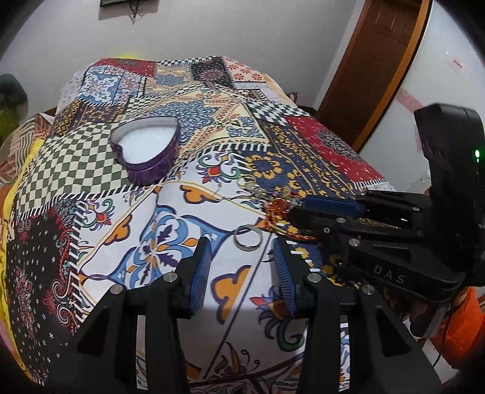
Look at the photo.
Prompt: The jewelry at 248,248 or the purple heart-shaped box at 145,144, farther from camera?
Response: Looks like the purple heart-shaped box.

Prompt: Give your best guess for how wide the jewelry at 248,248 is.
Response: Best guess: 2.2 cm.

